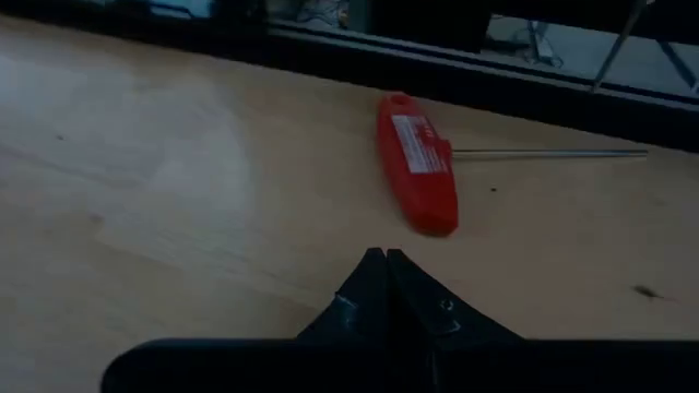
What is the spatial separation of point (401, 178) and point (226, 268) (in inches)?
2.68

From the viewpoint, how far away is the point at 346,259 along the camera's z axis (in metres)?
0.118

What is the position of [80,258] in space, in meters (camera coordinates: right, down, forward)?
(-0.089, 0.019, 0.114)

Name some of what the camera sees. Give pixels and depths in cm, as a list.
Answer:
- tabletop (164, 197): 13.3 cm

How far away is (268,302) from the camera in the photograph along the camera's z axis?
4.21 inches

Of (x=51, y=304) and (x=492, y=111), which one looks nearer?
(x=51, y=304)

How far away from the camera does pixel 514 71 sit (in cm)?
17.5

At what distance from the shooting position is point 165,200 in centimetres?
13.2

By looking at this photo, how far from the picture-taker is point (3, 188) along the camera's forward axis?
0.132 m

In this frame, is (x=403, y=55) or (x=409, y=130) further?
(x=403, y=55)

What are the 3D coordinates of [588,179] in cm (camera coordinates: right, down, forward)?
(9.9, -0.8, 14.9)

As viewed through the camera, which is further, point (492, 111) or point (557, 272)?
point (492, 111)

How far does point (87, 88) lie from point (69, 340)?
0.137m

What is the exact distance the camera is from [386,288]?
77 mm

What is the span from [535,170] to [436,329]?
11.6cm

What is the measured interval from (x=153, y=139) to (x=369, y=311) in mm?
136

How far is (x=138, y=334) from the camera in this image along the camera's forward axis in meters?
0.099

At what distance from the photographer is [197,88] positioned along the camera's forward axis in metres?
0.183
